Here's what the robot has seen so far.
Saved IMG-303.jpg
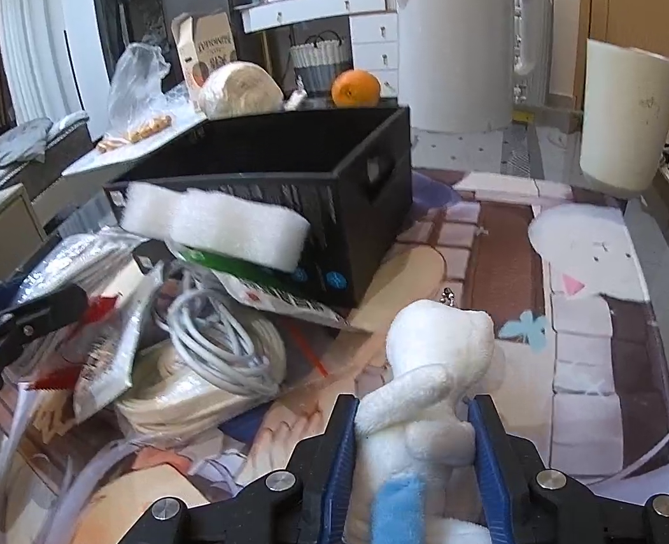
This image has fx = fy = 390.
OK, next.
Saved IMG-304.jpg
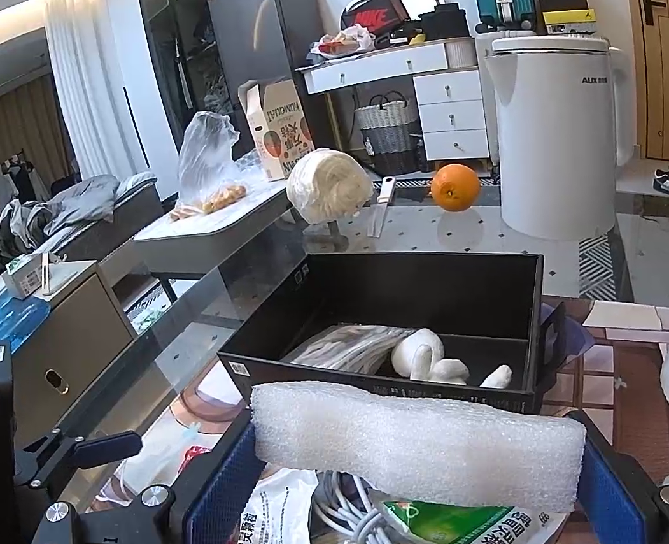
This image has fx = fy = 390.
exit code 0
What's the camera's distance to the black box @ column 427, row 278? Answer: 26.8 cm
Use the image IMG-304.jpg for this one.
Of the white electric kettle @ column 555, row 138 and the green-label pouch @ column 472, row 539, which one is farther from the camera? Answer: the white electric kettle
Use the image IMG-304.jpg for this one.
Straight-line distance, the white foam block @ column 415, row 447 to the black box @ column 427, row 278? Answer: 18.7 cm
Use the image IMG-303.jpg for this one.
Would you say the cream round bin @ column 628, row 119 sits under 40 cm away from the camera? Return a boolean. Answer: true
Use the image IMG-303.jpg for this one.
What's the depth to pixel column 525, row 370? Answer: 15.3 cm
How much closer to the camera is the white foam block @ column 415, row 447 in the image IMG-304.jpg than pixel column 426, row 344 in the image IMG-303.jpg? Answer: 2.8 cm
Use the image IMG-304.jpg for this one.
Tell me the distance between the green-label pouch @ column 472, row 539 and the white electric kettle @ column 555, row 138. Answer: 36.4 cm
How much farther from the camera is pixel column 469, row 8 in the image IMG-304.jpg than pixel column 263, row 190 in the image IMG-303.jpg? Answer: 142.7 cm
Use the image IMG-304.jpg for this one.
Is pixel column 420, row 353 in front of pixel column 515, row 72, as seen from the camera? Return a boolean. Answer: true
